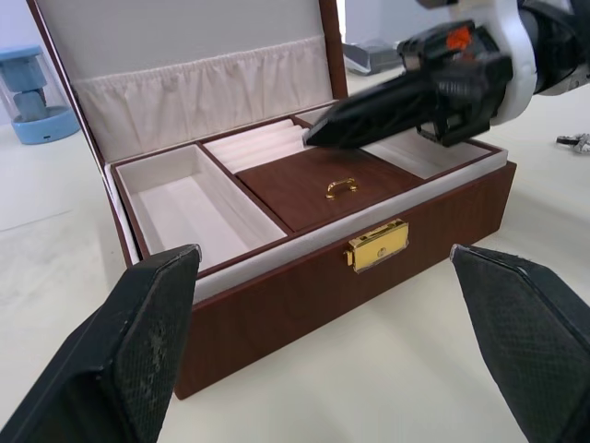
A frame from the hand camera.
**Question:** Has the seated tray at (319,188) got more than 17 inches of space between it and the camera? Answer yes or no.
**Answer:** No.

**Question:** Has the spot at pixel (159,300) got more than 1.5 inches of space between it and the camera? Answer yes or no.
**Answer:** Yes.

**Question:** Has the spot at pixel (276,282) got more than 9 inches of space between it and the camera? Answer yes or no.
**Answer:** No.

**Question:** Has the spot at pixel (54,333) got more than 5 inches of space between it and the camera? Answer yes or no.
**Answer:** Yes.

**Question:** Has the spot at pixel (316,53) got more than 20 inches of space between it and the camera? Answer yes or no.
**Answer:** No.

**Question:** Has the spot at pixel (162,305) got more than 5 inches of space between it and the camera? Answer yes or no.
**Answer:** No.

**Question:** Depth ordering question: the spot at pixel (60,61) in front of the spot at pixel (526,87) relative to the camera? Answer yes or no.
**Answer:** No.

